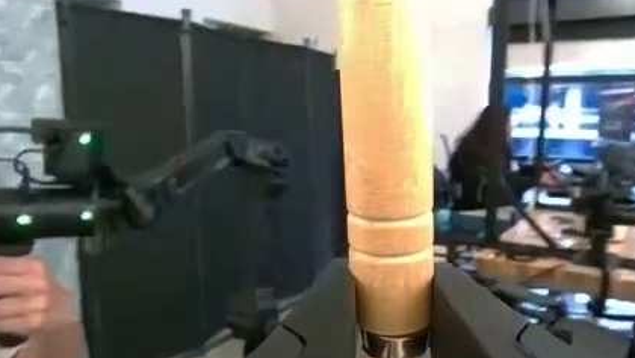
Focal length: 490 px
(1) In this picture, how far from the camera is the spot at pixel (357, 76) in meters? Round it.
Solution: 0.09
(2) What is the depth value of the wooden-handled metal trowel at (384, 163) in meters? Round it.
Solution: 0.09
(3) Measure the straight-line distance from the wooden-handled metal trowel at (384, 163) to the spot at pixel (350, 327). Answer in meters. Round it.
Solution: 0.03
